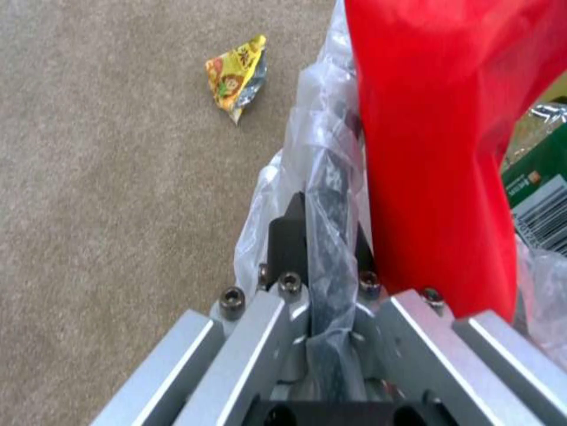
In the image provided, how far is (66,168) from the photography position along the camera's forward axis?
1.174 feet

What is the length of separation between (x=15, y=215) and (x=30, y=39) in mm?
208

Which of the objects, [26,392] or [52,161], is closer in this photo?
[26,392]

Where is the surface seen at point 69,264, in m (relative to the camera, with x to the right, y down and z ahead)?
(-0.242, 0.042, 0.326)

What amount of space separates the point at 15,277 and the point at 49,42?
10.16 inches

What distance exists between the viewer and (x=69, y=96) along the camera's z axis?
0.388 m

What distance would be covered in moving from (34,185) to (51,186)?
0.018 metres

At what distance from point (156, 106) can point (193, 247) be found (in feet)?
0.548

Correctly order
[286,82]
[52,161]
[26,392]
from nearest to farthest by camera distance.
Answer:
[26,392] < [52,161] < [286,82]

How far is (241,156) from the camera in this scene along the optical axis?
398 mm

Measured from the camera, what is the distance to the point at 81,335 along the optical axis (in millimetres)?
307

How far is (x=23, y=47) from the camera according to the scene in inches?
15.80

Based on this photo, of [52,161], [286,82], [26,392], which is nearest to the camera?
[26,392]

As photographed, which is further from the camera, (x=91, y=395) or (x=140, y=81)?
(x=140, y=81)

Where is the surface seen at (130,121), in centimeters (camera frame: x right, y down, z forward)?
(-20.6, -9.6, 39.0)

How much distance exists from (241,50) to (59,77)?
9.94 inches

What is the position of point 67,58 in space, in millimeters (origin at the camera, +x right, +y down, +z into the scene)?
(-304, -168, 405)

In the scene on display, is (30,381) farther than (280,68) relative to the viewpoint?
No

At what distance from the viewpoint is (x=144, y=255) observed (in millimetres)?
341

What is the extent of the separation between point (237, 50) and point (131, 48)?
162mm

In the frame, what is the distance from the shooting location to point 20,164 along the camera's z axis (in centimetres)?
35.1

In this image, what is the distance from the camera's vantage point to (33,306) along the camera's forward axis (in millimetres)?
308

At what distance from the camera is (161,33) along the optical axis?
0.442 meters
